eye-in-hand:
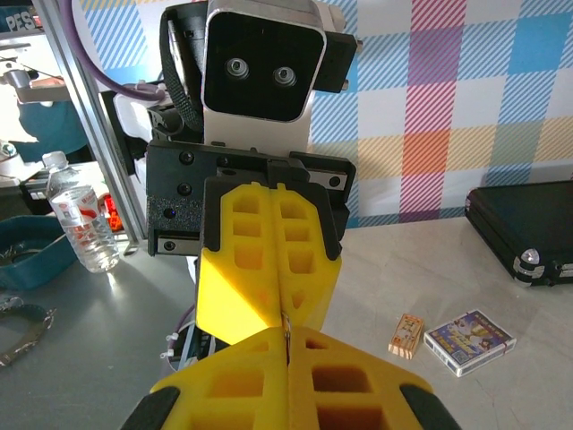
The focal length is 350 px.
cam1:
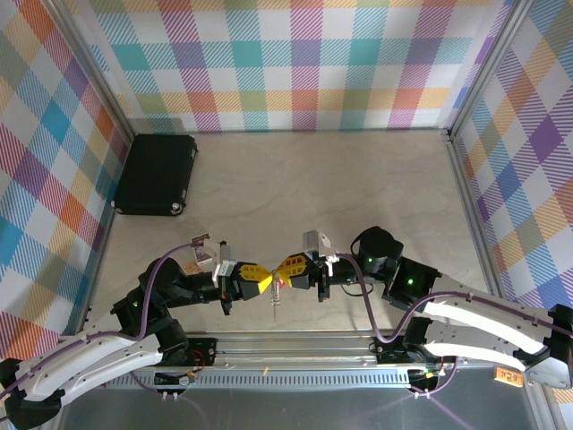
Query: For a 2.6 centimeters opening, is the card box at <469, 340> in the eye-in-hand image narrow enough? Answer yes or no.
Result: No.
